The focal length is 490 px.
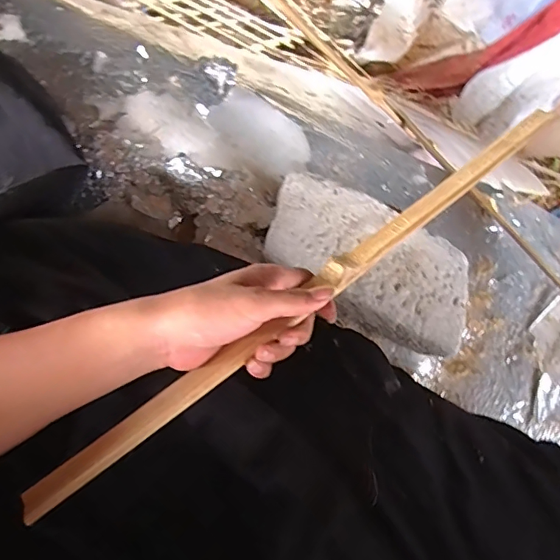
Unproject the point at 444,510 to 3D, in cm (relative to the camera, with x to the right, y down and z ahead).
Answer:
(12.0, 16.9, 35.8)

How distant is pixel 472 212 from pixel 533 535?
40.4cm

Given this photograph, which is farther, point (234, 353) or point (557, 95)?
point (557, 95)

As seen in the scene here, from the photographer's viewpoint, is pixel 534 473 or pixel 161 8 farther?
pixel 161 8

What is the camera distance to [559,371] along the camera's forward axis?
577 millimetres

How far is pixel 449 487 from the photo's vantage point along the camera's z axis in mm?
362

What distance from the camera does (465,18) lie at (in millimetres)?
1021

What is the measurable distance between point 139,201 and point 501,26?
0.802m

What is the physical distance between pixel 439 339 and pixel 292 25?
115.1 cm

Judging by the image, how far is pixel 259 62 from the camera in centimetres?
86.6

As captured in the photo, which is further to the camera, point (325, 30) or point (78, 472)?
point (325, 30)

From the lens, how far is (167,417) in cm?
35.0

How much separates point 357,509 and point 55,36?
0.689 meters

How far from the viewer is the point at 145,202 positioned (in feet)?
2.017

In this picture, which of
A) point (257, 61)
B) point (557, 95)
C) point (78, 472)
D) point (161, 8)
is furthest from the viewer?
point (161, 8)

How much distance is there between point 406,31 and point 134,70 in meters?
0.720

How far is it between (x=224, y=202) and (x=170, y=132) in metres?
0.112

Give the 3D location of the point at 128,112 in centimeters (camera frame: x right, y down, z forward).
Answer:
(-19.2, -21.2, 61.7)

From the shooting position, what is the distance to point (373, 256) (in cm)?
39.0

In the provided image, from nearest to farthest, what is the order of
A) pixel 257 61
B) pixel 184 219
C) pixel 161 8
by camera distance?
1. pixel 184 219
2. pixel 257 61
3. pixel 161 8

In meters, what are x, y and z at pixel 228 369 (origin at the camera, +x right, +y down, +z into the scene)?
(-0.038, 0.066, 0.359)

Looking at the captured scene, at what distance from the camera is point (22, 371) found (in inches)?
12.78

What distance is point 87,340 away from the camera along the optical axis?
12.98 inches
